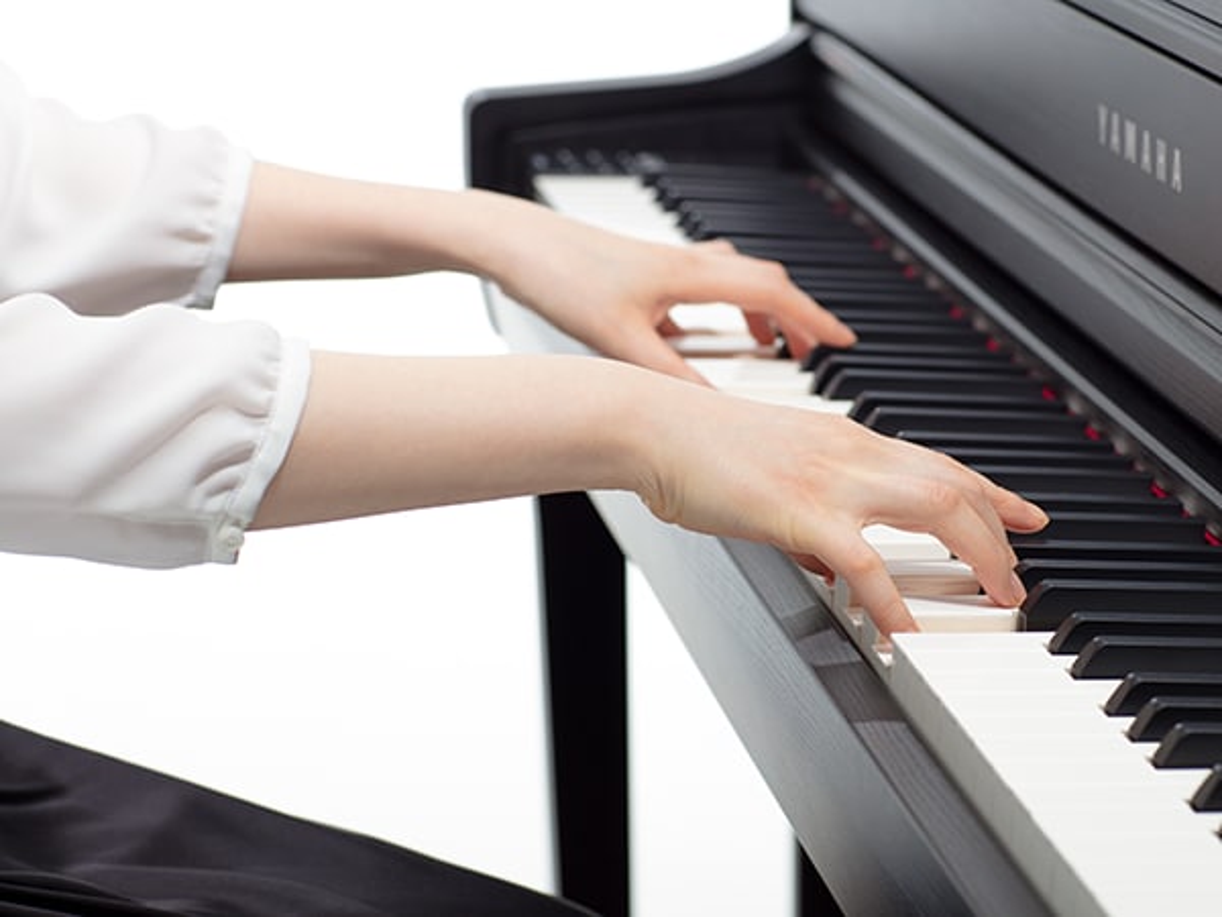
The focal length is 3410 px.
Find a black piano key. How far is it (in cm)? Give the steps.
Location: (976, 424)
Opposite edges: (862, 418), (1084, 426)
Apparent span = √((1084 − 862)² + (426 − 418)²) = 222 px
True span ≈ 8.0 cm
Distance = focal length × true span ÷ apparent span = 3410 × 8.0 ÷ 222 = 122.9 cm
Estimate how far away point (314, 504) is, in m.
1.070
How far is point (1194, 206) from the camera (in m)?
1.179
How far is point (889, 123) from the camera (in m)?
1.464
